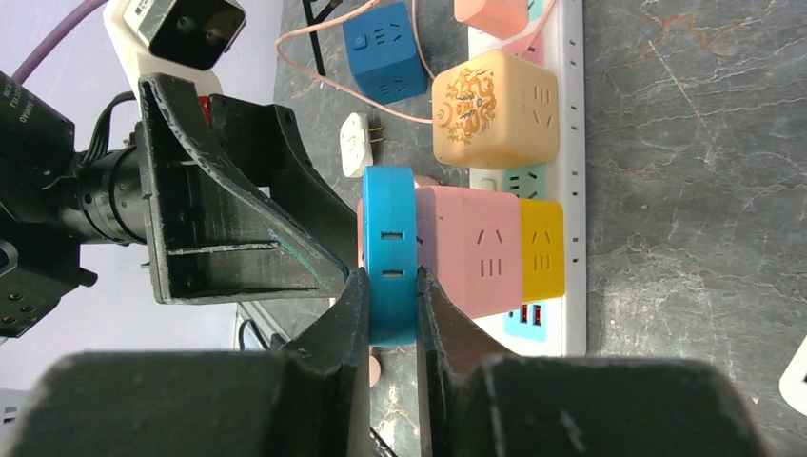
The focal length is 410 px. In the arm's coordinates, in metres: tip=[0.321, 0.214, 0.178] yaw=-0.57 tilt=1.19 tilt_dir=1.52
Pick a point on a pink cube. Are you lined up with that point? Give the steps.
Pink cube: pixel (469, 218)
Going straight down, the gripper lands at: (612, 266)
Error right in the picture ~ -0.008 m
Error up in the picture ~ 0.024 m
Picture right, in the arm's axes = (cos(yaw), sin(yaw)) = (cos(-0.57), sin(-0.57)) = (0.842, -0.540)
Picture up, in the arm's axes = (-sin(yaw), cos(yaw)) = (0.540, 0.842)
Move = error right * picture right + error up * picture up = -0.008 * (0.842, -0.540) + 0.024 * (0.540, 0.842) = (0.006, 0.025) m
New position = tip + move = (0.321, 0.214) + (0.006, 0.025) = (0.327, 0.239) m
Length of the move = sqrt(0.006**2 + 0.025**2) = 0.026 m
Lined up (within 0.02 m)? 0.026 >= 0.02, so no
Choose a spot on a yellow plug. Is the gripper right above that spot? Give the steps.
Yellow plug: pixel (541, 213)
Going straight down, the gripper lands at: (612, 266)
Error right in the picture ~ -0.016 m
Error up in the picture ~ 0.031 m
Picture right, in the arm's axes = (cos(yaw), sin(yaw)) = (cos(-0.57), sin(-0.57)) = (0.842, -0.540)
Picture up, in the arm's axes = (-sin(yaw), cos(yaw)) = (0.540, 0.842)
Move = error right * picture right + error up * picture up = -0.016 * (0.842, -0.540) + 0.031 * (0.540, 0.842) = (0.003, 0.035) m
New position = tip + move = (0.321, 0.214) + (0.003, 0.035) = (0.324, 0.249) m
Length of the move = sqrt(0.003**2 + 0.035**2) = 0.035 m
Lined up (within 0.02 m)? 0.035 >= 0.02, so no
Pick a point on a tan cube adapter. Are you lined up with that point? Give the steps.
Tan cube adapter: pixel (494, 94)
Going straight down, the gripper lands at: (612, 266)
Error right in the picture ~ -0.019 m
Error up in the picture ~ 0.093 m
Picture right, in the arm's axes = (cos(yaw), sin(yaw)) = (cos(-0.57), sin(-0.57)) = (0.842, -0.540)
Picture up, in the arm's axes = (-sin(yaw), cos(yaw)) = (0.540, 0.842)
Move = error right * picture right + error up * picture up = -0.019 * (0.842, -0.540) + 0.093 * (0.540, 0.842) = (0.034, 0.089) m
New position = tip + move = (0.321, 0.214) + (0.034, 0.089) = (0.355, 0.303) m
Length of the move = sqrt(0.034**2 + 0.089**2) = 0.095 m
Lined up (within 0.02 m)? 0.095 >= 0.02, so no
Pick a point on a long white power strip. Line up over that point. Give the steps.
Long white power strip: pixel (559, 340)
Going straight down, the gripper lands at: (612, 266)
Error right in the picture ~ -0.022 m
Error up in the picture ~ -0.046 m
Picture right, in the arm's axes = (cos(yaw), sin(yaw)) = (cos(-0.57), sin(-0.57)) = (0.842, -0.540)
Picture up, in the arm's axes = (-sin(yaw), cos(yaw)) = (0.540, 0.842)
Move = error right * picture right + error up * picture up = -0.022 * (0.842, -0.540) + (-0.046) * (0.540, 0.842) = (-0.043, -0.027) m
New position = tip + move = (0.321, 0.214) + (-0.043, -0.027) = (0.278, 0.187) m
Length of the move = sqrt((-0.043)**2 + (-0.027)**2) = 0.051 m
Lined up before the move (within 0.02 m)? 0.051 >= 0.02, so no
